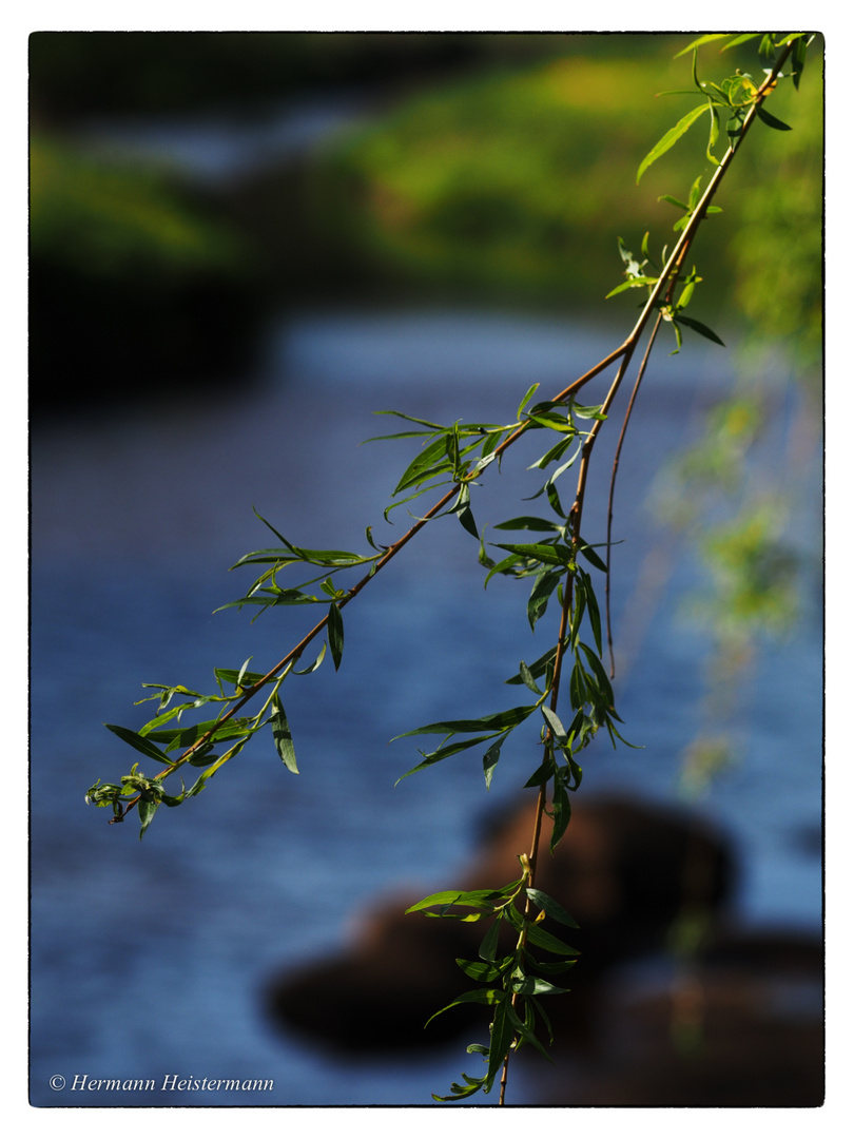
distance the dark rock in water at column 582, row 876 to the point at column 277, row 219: 1.52 meters
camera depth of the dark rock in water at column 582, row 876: 3.91 meters
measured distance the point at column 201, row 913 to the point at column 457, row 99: 1.71 meters
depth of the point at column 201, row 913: 3.70 meters
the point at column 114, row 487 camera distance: 3.75 meters
